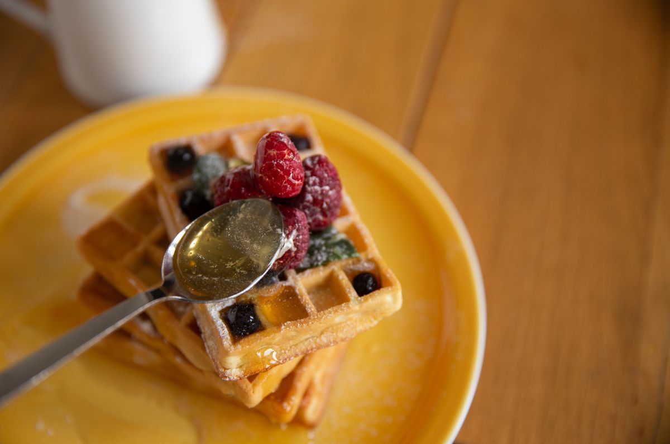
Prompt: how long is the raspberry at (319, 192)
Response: About 1.0 in

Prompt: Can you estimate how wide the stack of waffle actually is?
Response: About 4.0 in

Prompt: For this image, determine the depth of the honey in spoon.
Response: About 12.5 in

